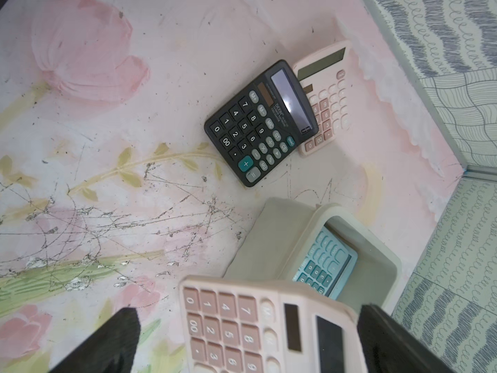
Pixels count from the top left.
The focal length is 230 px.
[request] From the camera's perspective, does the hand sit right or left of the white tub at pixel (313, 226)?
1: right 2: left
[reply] 2
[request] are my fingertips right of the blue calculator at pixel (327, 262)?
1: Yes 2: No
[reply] 2
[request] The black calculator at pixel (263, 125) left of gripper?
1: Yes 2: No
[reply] 2
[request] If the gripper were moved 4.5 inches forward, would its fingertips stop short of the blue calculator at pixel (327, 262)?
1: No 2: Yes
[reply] 2
